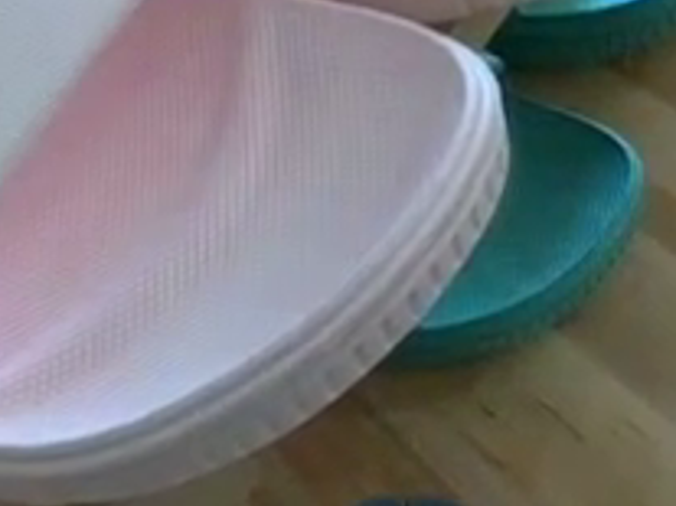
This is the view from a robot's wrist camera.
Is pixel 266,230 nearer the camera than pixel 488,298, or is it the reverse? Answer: pixel 266,230
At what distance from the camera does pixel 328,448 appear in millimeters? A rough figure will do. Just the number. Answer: 321
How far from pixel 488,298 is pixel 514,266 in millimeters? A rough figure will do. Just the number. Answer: 14
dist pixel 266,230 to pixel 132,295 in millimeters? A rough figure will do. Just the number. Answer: 23
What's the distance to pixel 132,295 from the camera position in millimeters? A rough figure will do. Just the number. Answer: 160
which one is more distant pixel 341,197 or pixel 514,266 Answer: pixel 514,266
